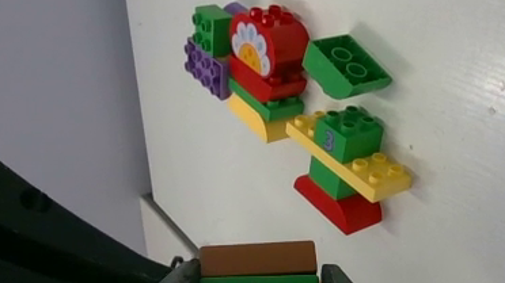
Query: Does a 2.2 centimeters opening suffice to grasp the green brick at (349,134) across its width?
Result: no
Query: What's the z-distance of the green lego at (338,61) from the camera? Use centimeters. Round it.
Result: around 33 centimeters
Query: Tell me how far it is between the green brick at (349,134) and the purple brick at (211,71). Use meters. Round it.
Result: around 0.16 meters
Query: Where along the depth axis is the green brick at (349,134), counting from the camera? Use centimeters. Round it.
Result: around 33 centimeters
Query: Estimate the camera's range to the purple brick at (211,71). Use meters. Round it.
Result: around 0.44 meters
